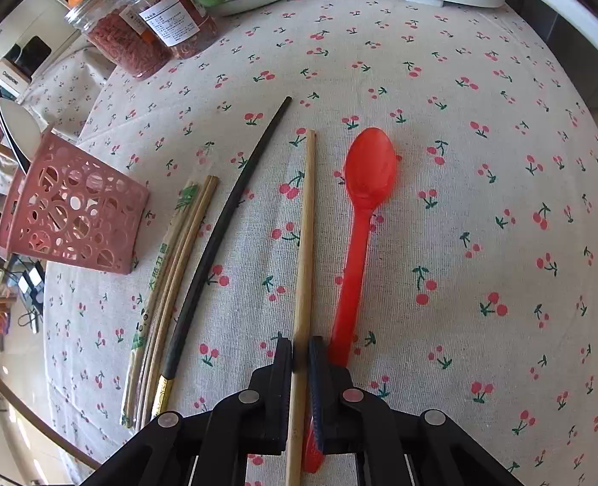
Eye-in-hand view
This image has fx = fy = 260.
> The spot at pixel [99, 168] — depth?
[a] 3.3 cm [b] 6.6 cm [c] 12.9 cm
[c]
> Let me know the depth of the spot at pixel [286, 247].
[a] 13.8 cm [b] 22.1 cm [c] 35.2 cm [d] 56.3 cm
[a]
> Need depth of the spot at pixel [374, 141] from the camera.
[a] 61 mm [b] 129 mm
[b]
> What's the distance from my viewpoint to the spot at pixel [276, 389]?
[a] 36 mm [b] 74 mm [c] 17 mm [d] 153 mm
[b]
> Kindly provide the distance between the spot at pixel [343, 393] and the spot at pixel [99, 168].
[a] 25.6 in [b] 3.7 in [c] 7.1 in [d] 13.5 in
[c]
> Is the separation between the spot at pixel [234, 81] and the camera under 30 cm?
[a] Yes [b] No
[a]
